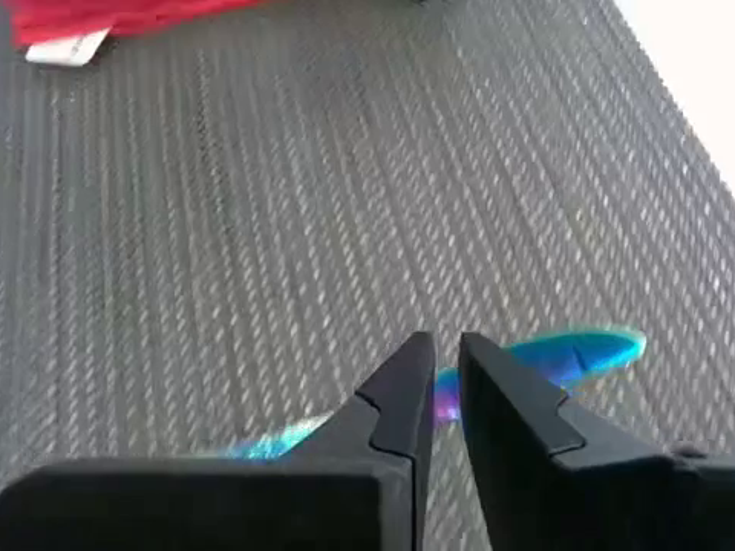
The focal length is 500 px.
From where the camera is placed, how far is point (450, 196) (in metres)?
0.219

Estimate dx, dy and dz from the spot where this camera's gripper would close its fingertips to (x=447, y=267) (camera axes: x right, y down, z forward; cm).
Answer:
(1.4, -2.2, 9.8)

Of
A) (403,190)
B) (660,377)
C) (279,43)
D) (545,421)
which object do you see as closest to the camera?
(545,421)

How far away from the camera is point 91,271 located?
0.725 feet

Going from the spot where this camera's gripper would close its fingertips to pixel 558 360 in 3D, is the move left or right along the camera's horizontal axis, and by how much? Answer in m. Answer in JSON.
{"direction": "right", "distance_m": 0.054}

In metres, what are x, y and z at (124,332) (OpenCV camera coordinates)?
(-0.098, 0.023, 0.209)

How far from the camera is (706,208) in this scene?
206 mm

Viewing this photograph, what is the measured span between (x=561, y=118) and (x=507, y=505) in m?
0.206

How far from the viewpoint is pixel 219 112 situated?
0.247 metres

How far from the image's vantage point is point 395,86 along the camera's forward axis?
0.801 feet

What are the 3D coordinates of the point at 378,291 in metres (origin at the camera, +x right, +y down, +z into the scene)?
(0.005, 0.007, 0.205)

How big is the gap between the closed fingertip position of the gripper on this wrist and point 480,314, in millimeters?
93

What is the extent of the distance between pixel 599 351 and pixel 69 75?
0.938 ft

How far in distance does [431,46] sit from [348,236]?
0.115m

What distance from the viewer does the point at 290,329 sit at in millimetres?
203

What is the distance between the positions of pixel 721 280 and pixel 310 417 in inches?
6.94

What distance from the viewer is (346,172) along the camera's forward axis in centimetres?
22.8

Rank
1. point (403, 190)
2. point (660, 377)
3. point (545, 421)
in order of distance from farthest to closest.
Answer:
point (403, 190), point (660, 377), point (545, 421)

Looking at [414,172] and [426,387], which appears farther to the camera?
[414,172]

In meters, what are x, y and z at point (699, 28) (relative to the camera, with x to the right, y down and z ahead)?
(0.174, -0.130, 0.244)

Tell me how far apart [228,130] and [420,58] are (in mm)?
101

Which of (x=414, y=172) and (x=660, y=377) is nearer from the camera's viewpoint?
(x=660, y=377)

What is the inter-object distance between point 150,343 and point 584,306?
17.5 centimetres

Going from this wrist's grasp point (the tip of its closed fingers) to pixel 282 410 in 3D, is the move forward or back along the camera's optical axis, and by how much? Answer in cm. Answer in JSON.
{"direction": "forward", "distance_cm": 8.3}

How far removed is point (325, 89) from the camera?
247 mm

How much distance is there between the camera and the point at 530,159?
22.3 centimetres

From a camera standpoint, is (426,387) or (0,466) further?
(0,466)
